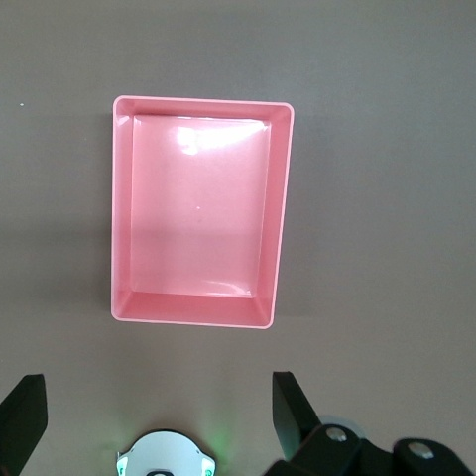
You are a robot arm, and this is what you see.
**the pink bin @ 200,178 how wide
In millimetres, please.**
Just about 246mm.

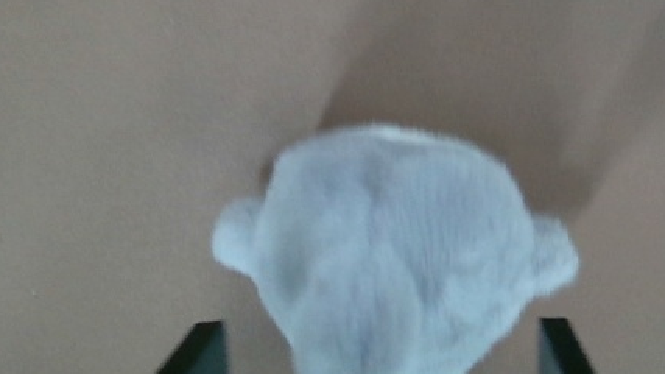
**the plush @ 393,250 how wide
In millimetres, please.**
Just about 75mm.

